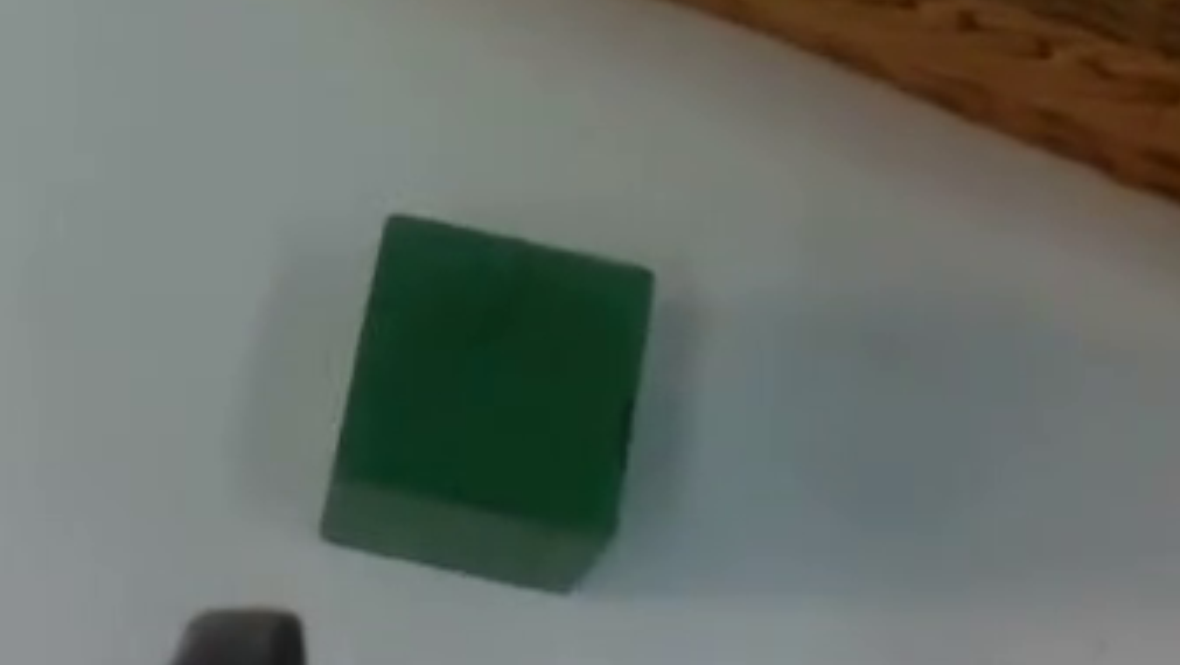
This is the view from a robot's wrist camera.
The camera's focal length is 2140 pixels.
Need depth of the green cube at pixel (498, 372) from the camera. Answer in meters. 0.361
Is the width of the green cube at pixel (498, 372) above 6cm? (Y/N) N
